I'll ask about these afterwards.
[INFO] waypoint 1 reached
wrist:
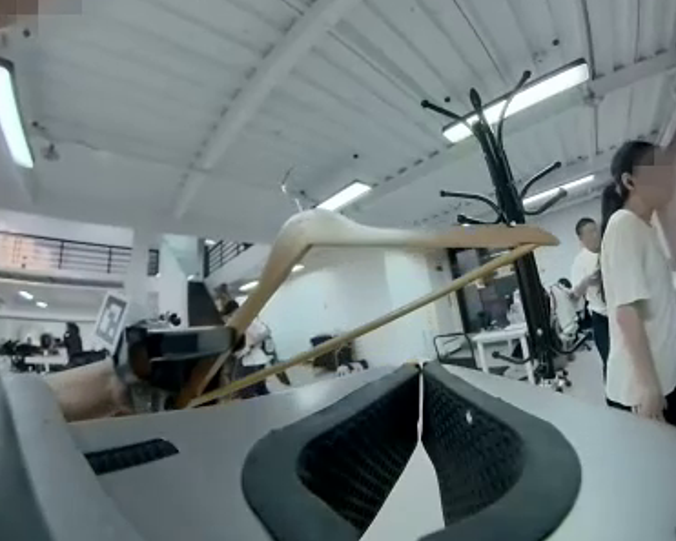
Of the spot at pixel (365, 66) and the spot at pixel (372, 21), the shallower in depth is the spot at pixel (372, 21).
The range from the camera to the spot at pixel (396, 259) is 15.9 feet.
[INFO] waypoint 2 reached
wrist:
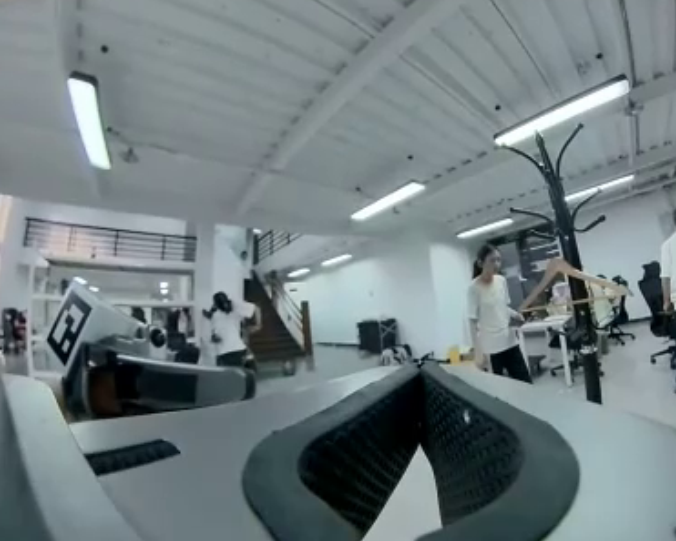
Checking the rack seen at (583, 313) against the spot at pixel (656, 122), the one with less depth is the rack seen at (583, 313).
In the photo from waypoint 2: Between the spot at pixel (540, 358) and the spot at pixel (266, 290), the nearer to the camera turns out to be the spot at pixel (540, 358).
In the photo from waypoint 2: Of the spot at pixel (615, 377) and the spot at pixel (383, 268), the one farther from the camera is the spot at pixel (383, 268).
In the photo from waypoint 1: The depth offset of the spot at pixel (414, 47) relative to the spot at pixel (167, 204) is -7.1 feet.
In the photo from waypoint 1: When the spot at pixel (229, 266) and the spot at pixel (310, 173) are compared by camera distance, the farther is the spot at pixel (229, 266).
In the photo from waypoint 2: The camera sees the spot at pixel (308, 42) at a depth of 4.9 feet.
